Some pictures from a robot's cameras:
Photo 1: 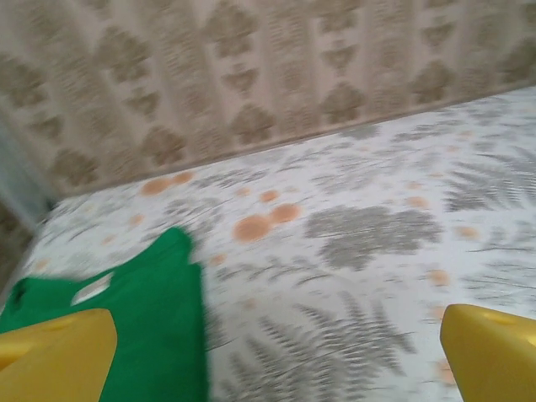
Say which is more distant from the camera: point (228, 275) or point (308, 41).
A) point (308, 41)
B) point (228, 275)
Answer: A) point (308, 41)
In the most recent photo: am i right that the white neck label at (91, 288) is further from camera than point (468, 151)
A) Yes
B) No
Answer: B) No
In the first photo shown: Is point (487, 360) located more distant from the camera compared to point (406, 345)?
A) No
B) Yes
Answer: A) No
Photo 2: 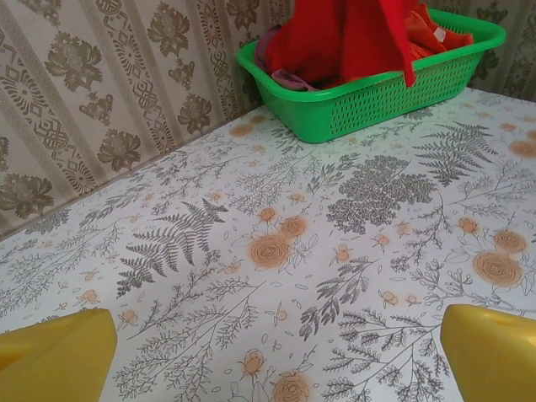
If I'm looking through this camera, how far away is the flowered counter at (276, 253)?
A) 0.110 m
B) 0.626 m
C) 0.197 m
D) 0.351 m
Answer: D) 0.351 m
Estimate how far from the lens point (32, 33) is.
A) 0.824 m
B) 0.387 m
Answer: B) 0.387 m
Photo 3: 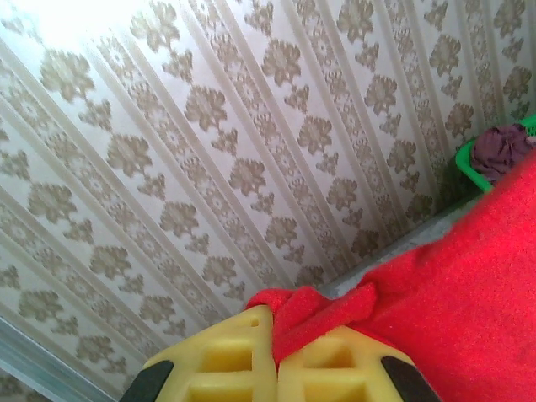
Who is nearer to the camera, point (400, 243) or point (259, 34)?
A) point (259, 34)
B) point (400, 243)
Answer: A) point (259, 34)
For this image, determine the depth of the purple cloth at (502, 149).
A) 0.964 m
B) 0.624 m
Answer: B) 0.624 m
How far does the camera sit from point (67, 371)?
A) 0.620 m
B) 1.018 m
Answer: A) 0.620 m
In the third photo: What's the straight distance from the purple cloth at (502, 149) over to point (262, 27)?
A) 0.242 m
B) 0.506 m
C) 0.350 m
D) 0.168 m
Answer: B) 0.506 m
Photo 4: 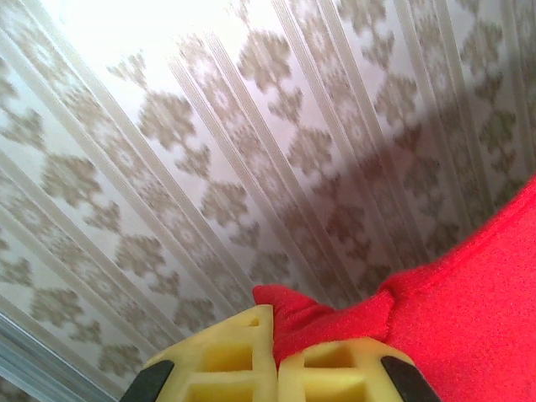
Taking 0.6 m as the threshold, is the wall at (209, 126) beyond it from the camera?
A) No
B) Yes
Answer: A) No
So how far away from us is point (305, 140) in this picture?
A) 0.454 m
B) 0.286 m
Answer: A) 0.454 m
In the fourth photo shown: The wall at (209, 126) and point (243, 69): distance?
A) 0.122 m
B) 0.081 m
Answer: B) 0.081 m
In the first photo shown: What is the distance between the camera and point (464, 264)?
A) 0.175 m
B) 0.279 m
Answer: B) 0.279 m
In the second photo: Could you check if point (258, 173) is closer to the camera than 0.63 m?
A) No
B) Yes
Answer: B) Yes
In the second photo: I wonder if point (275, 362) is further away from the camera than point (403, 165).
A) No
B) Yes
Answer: A) No
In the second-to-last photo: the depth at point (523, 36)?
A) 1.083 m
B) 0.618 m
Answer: B) 0.618 m
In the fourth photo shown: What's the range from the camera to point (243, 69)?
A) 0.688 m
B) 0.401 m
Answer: B) 0.401 m
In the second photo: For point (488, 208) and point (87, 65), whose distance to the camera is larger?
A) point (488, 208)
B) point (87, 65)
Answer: B) point (87, 65)
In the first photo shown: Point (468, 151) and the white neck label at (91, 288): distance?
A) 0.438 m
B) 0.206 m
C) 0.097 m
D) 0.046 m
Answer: A) 0.438 m
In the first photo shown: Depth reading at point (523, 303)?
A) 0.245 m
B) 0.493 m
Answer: A) 0.245 m
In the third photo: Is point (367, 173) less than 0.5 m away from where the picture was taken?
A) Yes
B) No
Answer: B) No
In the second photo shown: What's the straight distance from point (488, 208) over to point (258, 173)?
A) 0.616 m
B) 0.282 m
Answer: B) 0.282 m
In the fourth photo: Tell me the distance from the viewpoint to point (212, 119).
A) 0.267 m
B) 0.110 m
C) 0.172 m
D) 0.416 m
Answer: D) 0.416 m
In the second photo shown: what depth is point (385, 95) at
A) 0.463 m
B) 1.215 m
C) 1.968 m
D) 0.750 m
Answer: A) 0.463 m
